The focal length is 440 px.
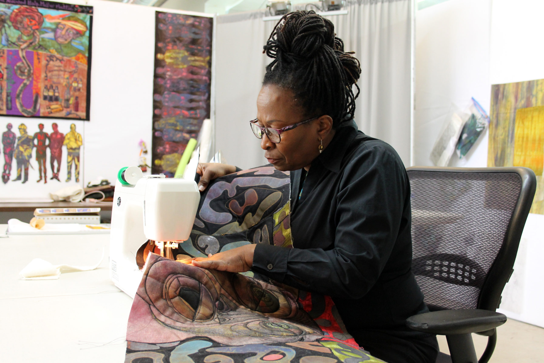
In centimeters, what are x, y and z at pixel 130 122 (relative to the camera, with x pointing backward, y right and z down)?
(-375, -122, -51)

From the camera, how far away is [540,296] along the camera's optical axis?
2783mm

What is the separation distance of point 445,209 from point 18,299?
126cm

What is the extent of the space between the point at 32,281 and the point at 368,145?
105cm

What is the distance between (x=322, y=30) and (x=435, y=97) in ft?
9.04

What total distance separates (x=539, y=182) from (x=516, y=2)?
47.1 inches

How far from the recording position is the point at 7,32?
3395mm

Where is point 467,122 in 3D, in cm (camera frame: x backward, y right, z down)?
(-324, 145, -44)

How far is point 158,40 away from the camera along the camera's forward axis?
3814mm

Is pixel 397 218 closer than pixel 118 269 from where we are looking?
Yes

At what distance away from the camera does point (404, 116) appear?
3420 mm

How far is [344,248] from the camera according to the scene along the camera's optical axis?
3.19ft

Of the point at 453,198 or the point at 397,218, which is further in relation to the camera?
the point at 453,198

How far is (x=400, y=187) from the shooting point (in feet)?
3.36

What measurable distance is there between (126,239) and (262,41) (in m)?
2.87

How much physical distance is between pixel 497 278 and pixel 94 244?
159 centimetres

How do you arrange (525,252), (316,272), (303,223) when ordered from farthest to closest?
1. (525,252)
2. (303,223)
3. (316,272)

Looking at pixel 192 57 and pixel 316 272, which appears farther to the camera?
pixel 192 57

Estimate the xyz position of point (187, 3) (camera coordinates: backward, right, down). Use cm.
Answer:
(-468, -91, -191)

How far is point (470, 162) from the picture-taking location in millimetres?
3266

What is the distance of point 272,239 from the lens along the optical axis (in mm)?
1163

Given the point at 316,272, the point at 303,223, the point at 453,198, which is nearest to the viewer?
the point at 316,272

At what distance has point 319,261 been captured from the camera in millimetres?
975
